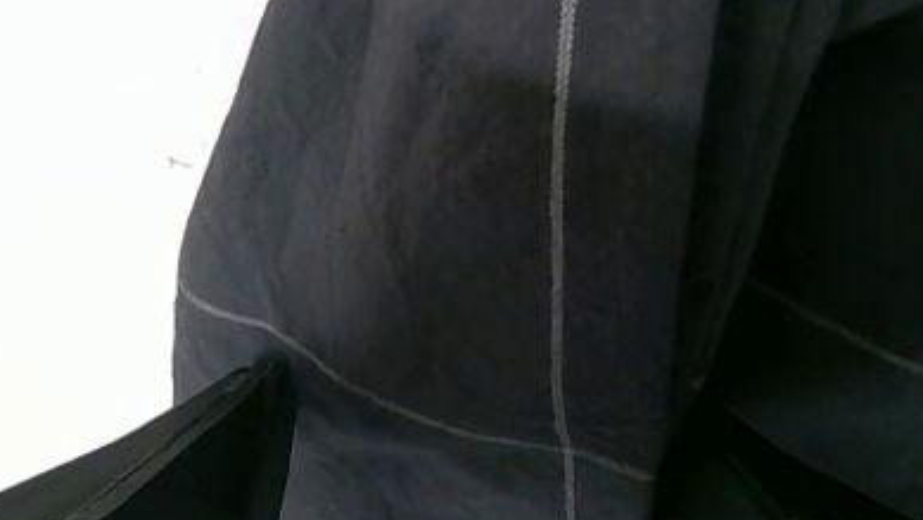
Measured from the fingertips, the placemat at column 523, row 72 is 2.6 inches away.
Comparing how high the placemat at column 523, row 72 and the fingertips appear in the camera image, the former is higher.
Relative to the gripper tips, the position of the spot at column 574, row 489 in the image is lower.
